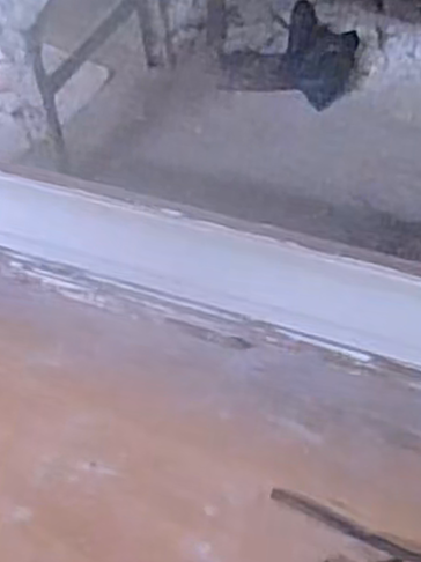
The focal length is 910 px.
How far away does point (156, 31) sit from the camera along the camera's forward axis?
103.78 inches

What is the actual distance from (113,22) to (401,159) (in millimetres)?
900

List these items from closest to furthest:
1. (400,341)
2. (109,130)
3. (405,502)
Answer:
(405,502) < (400,341) < (109,130)

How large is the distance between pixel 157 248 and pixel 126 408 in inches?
6.44

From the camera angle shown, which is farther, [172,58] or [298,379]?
[172,58]

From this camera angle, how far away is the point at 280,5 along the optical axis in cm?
267.7

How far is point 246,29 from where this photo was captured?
105.45 inches

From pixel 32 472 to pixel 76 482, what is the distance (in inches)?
1.45

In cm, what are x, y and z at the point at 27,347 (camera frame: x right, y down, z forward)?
(-15.8, 5.7, 78.3)

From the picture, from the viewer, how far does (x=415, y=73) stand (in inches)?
101.73

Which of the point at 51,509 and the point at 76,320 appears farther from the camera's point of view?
the point at 76,320

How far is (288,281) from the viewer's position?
77.5cm

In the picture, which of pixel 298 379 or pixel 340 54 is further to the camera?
pixel 340 54

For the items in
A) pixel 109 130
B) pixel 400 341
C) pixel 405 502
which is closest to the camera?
pixel 405 502

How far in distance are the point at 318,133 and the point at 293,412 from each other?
184.7cm

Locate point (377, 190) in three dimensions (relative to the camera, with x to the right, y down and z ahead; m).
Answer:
(0.421, -0.229, 2.299)

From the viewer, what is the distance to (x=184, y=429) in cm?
71.1

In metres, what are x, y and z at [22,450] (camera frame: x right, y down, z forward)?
(-0.147, 0.133, 0.710)

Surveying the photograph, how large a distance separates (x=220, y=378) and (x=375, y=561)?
194 mm

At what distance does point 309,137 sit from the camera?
247.0 centimetres

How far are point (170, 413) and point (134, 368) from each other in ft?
0.188

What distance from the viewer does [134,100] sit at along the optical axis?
2684mm

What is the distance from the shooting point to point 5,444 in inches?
28.20
